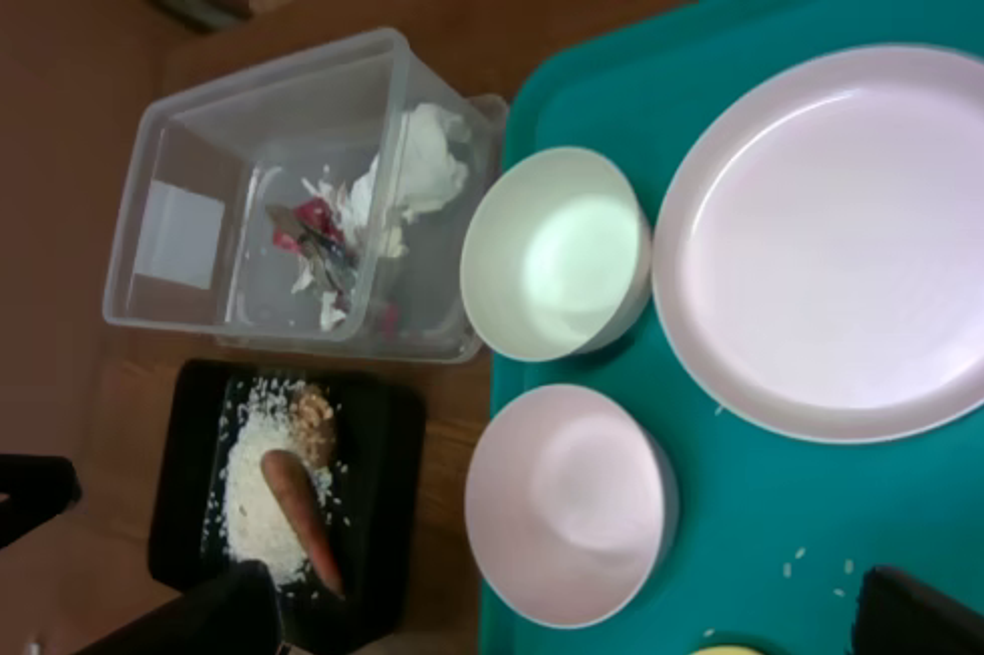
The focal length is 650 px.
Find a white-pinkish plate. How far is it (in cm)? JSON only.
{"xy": [876, 230], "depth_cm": 30.8}
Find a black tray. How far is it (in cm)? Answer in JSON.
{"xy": [336, 623], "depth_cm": 45.6}
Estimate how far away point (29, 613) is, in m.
0.730
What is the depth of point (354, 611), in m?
0.406
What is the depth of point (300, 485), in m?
0.491
